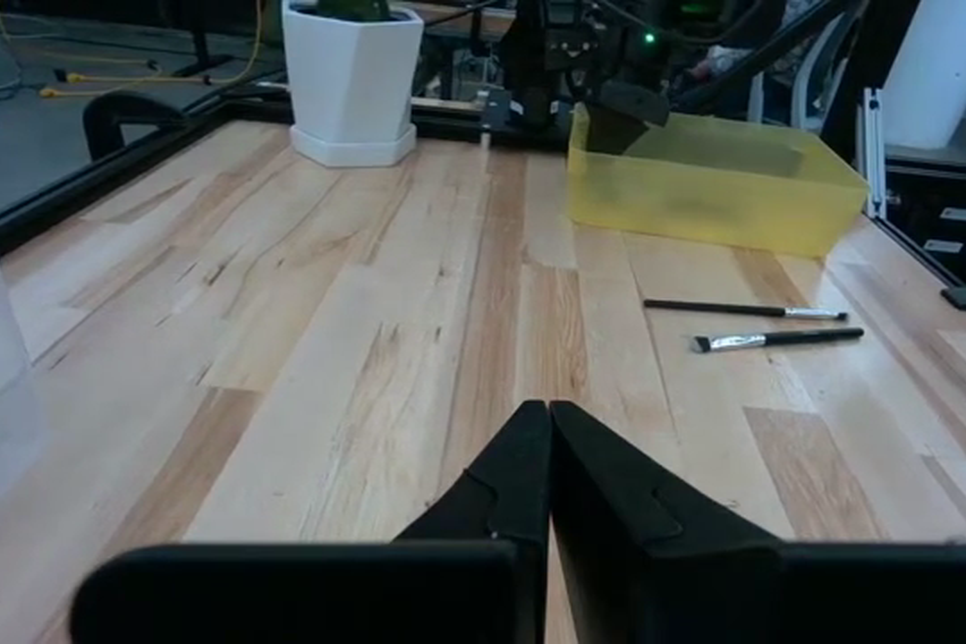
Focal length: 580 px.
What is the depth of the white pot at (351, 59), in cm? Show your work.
Real size ≈ 11.7 cm
Edges: (291, 82), (410, 89)
Size in the image = √((410 - 291)² + (89 - 82)²) = 119 px
Depth = focal length · real size / size in the image = 580 · 11.7 / 119 = 57.0 cm
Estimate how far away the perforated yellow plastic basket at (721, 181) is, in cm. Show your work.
Real size ≈ 24.3 cm
Edges: (569, 159), (863, 201)
Size in the image = √((863 - 569)² + (201 - 159)²) = 297 px
Depth = focal length · real size / size in the image = 580 · 24.3 / 297 = 47.5 cm
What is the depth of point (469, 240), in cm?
48.0
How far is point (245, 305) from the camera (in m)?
0.378
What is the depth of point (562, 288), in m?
0.428
